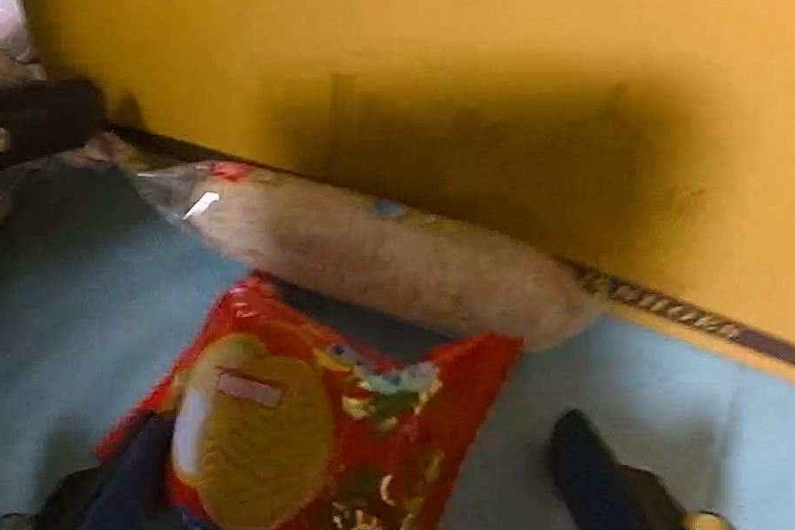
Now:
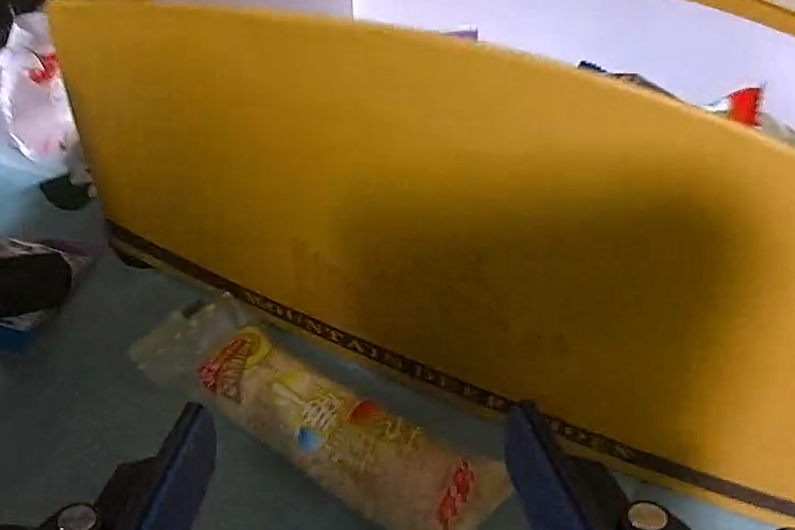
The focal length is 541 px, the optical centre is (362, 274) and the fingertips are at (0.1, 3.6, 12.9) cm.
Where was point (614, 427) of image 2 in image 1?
[680, 291]
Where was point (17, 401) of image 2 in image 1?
out of view
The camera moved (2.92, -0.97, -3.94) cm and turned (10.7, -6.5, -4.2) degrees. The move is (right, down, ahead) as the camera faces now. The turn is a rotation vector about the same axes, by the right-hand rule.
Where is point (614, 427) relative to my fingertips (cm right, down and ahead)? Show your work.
Same point in image 1: (680, 291)
Lens distortion: too large to triangulate
Depth by eye: about 14.2 cm
Right of the camera: about 7.4 cm
Down from the camera: about 4.5 cm
From the fingertips = (right, down, depth) - fingertips = (7.4, 4.5, 14.2) - (0.1, 3.6, 12.9) = (7.3, 0.9, 1.3) cm
Between the fingers? no
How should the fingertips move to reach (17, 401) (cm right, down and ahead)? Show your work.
Same point in image 1: out of view, so can't triangulate
Depth by eye: about 17.2 cm
Right of the camera: about -13.2 cm
Down from the camera: about 4.8 cm
From the fingertips = (right, down, depth) - fingertips = (-13.2, 4.8, 17.2) - (0.1, 3.6, 12.9) = (-13.3, 1.2, 4.3) cm
Between the fingers? no
